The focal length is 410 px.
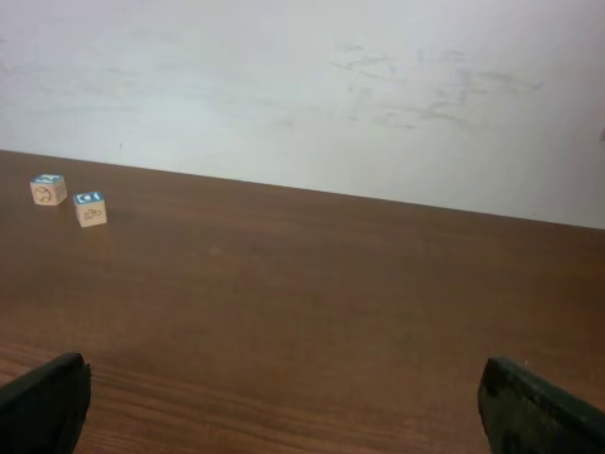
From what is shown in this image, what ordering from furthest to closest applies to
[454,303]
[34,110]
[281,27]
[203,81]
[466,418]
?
[34,110]
[203,81]
[281,27]
[454,303]
[466,418]

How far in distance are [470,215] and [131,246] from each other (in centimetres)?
46.5

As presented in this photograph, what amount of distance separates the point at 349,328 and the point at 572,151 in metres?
0.426

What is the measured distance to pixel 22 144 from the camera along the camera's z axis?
656mm

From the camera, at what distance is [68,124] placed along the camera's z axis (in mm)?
632

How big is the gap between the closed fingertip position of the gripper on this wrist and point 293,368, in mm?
237

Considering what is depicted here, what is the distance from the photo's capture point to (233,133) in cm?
61.0

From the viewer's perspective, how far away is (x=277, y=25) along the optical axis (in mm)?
534

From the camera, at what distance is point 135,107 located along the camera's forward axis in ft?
1.996

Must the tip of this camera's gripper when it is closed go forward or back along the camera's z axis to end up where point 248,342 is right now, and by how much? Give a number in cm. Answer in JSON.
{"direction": "forward", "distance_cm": 24.4}

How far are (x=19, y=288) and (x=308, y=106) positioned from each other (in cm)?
41.3

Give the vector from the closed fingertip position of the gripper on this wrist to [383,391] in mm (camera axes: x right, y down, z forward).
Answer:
(66, 89, 215)

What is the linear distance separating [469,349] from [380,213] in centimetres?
25.9

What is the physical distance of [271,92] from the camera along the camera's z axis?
22.67 inches

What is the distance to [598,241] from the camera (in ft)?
1.873

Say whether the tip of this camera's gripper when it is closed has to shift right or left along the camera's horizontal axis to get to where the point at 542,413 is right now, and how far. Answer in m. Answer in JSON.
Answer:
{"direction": "right", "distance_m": 0.048}

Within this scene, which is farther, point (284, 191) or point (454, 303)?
point (284, 191)

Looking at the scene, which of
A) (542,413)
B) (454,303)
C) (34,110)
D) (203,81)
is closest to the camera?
(542,413)

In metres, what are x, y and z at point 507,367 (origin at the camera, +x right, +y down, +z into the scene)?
(0.043, 0.030, 0.088)

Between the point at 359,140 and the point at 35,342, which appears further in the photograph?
the point at 359,140

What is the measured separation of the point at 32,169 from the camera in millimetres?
602

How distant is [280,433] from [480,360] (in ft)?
0.601

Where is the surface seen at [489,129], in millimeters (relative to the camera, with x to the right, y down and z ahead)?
(253, -133, 564)

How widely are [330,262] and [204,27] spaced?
361mm

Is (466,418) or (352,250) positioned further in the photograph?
(352,250)

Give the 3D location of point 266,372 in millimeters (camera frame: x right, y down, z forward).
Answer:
(-28, 112, 313)

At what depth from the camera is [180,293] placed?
1.259ft
